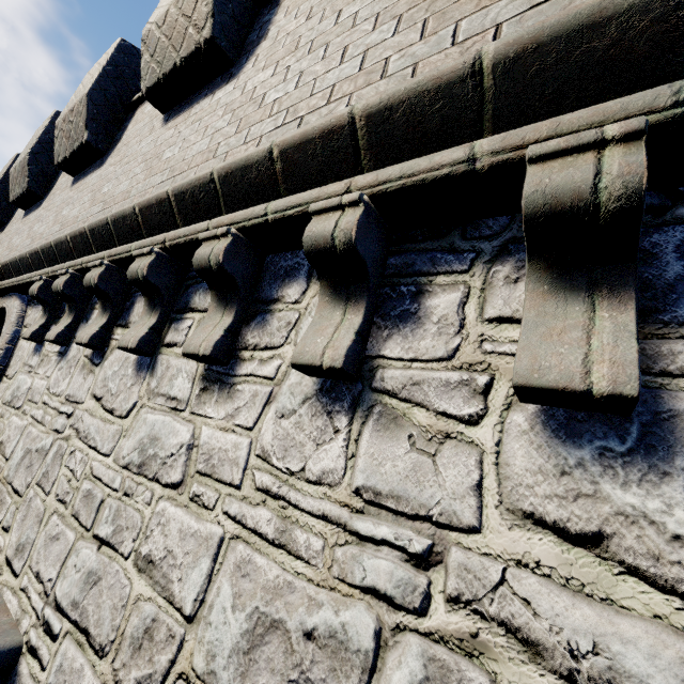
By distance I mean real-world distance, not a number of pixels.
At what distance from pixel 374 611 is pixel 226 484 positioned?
98cm

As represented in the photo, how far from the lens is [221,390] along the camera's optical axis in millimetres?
2156

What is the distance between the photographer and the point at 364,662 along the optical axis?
1.19 meters

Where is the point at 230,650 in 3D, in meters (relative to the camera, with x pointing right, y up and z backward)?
(-0.48, -1.33, -1.47)

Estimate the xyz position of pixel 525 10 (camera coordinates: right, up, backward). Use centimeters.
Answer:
(76, 137, -141)

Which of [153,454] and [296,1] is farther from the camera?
[296,1]

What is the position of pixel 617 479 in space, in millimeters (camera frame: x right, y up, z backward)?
(813, -406, -1011)

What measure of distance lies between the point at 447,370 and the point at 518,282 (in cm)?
46

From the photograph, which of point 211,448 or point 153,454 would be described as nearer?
point 211,448

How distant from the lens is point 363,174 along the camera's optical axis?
1715 mm

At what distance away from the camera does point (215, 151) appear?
8.87 ft

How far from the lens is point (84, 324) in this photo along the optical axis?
12.9 feet

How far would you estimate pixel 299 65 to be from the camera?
244 cm

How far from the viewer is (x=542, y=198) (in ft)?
3.67

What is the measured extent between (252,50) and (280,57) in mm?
691

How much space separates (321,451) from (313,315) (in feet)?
2.49

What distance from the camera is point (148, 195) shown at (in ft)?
10.6

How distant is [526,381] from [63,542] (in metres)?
3.25

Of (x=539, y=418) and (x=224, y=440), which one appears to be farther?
(x=224, y=440)

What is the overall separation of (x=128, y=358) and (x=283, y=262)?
1785mm

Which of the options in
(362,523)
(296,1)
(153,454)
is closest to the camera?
(362,523)

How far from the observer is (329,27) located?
7.88 ft

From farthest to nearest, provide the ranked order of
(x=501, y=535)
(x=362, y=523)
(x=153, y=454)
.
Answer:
(x=153, y=454) > (x=362, y=523) > (x=501, y=535)
